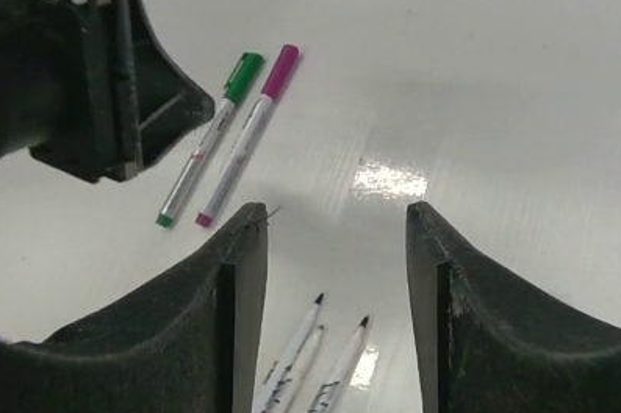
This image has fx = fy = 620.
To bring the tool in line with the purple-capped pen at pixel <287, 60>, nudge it left.
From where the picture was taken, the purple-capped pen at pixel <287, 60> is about 17.3 inches away.
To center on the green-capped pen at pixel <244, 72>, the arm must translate left.
